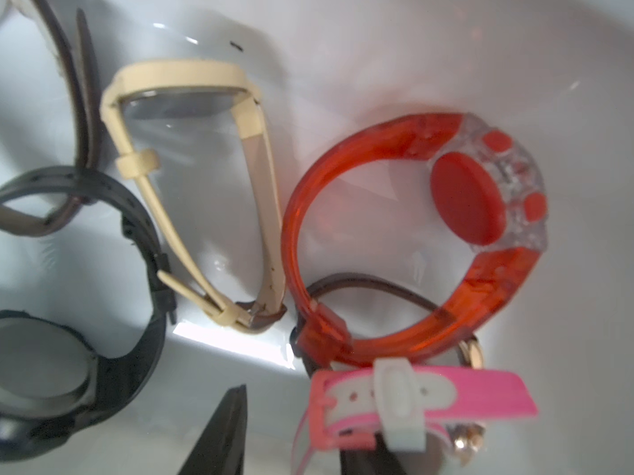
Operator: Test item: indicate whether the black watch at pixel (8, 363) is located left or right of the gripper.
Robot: left
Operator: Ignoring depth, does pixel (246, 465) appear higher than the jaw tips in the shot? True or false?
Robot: False.
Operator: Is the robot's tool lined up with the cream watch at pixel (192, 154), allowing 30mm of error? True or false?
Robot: False
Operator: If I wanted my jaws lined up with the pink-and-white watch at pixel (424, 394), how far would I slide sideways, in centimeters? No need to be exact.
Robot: Around 3cm to the right.
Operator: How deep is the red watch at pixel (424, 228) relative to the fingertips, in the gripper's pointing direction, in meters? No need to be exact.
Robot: About 0.04m, forward only.
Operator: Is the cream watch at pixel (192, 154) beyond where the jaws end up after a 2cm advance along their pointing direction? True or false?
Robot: True
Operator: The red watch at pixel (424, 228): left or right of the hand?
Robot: The answer is right.
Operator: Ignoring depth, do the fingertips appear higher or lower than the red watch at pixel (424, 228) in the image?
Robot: In the image, the fingertips appear lower than the red watch at pixel (424, 228).
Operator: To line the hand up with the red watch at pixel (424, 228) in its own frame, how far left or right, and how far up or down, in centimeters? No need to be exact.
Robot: It's 5cm to the right and 4cm up in the gripper's frame.
